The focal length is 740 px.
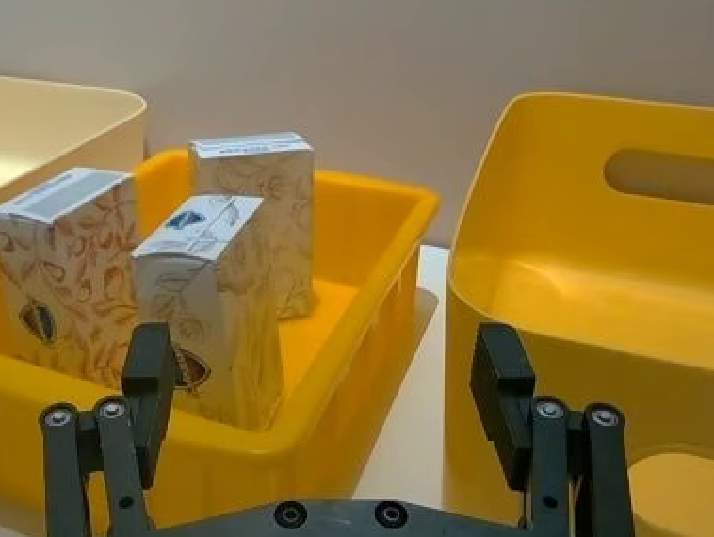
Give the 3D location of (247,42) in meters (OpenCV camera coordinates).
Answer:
(-0.078, -0.161, 0.510)

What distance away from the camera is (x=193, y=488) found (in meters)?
0.246

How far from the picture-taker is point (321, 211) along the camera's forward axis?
0.443 metres

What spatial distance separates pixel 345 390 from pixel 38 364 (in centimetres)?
13.6

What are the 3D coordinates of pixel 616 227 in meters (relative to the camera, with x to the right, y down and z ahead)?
(0.161, -0.027, 0.481)

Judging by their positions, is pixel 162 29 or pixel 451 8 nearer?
pixel 451 8

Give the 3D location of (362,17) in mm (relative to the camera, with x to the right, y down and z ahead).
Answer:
(4, -166, 479)

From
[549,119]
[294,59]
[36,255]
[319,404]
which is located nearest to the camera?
[319,404]

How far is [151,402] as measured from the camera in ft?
0.503

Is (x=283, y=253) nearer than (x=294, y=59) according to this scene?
Yes

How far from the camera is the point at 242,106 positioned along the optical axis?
0.534 metres

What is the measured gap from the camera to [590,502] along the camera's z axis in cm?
14.3

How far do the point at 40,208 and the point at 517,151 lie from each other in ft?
0.919

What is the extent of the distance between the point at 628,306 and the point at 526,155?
110mm

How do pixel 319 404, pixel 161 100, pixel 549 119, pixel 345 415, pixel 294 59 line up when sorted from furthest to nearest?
pixel 161 100 → pixel 294 59 → pixel 549 119 → pixel 345 415 → pixel 319 404

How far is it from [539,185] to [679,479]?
197 millimetres

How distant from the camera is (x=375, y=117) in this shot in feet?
1.667

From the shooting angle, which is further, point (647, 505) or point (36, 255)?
point (647, 505)

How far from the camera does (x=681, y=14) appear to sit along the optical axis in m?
0.428

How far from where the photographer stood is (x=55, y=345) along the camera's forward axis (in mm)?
313

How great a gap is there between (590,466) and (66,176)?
267 mm

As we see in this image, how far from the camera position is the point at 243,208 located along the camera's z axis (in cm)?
30.2
